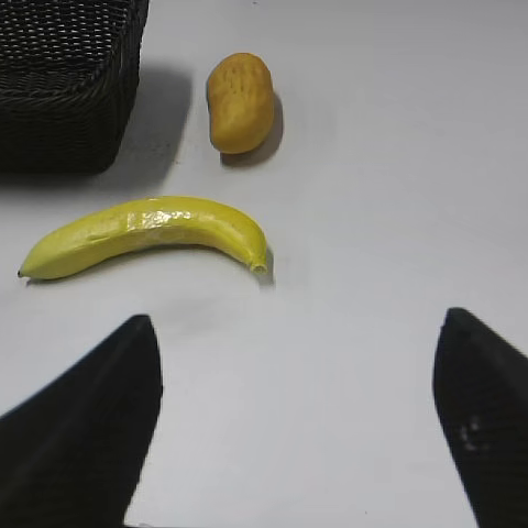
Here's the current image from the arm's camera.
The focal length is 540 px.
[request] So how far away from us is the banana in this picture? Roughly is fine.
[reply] 0.41 meters
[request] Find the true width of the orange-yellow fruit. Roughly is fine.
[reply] 0.06 meters
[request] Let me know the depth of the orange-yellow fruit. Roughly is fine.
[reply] 0.48 meters
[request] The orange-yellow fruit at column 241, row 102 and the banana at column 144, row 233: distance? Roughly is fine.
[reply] 0.15 meters
